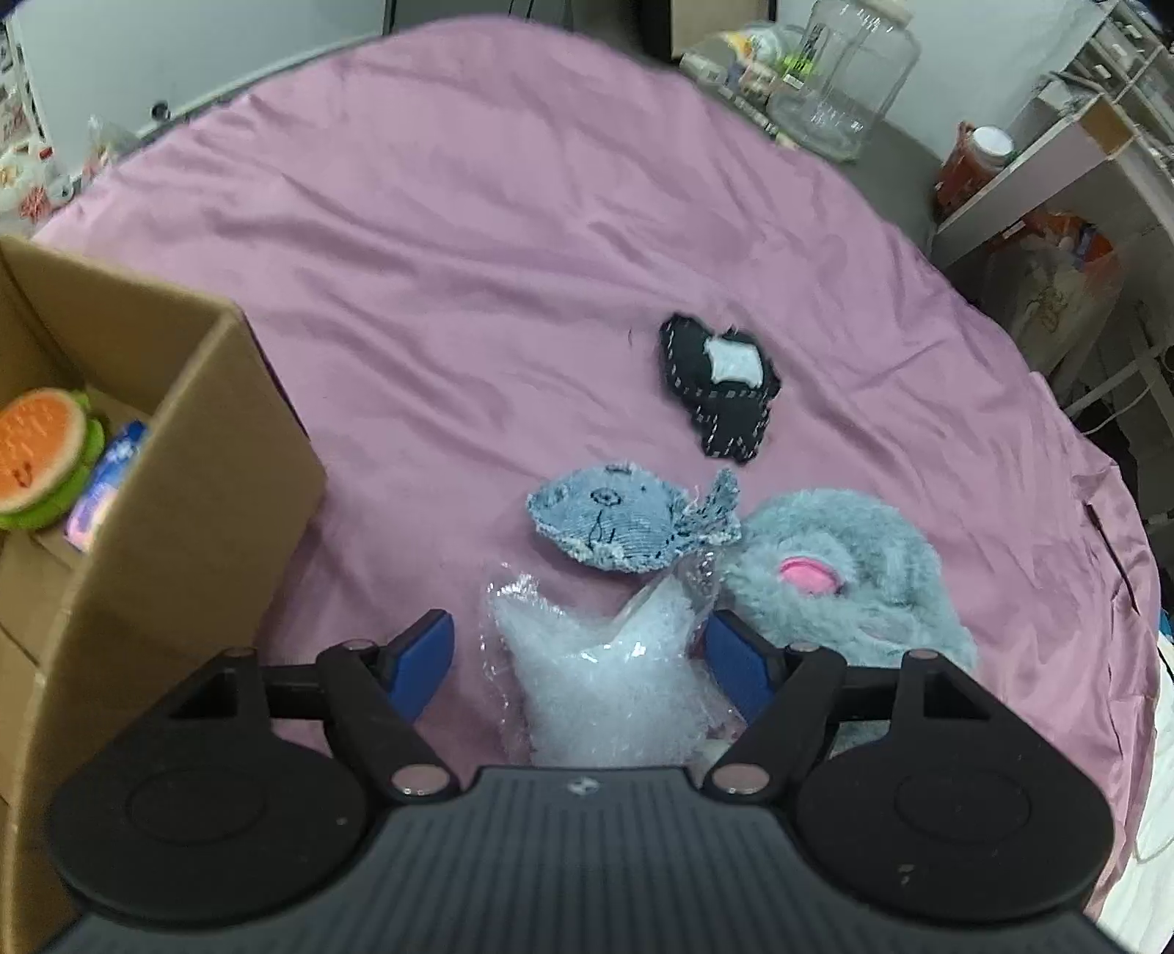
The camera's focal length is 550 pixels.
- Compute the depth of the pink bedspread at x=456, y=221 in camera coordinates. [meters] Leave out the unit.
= 0.24
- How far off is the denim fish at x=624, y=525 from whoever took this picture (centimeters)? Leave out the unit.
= 17
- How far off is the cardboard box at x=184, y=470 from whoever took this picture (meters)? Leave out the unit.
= 0.09
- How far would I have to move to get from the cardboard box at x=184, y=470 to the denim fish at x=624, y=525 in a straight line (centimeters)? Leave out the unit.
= 12
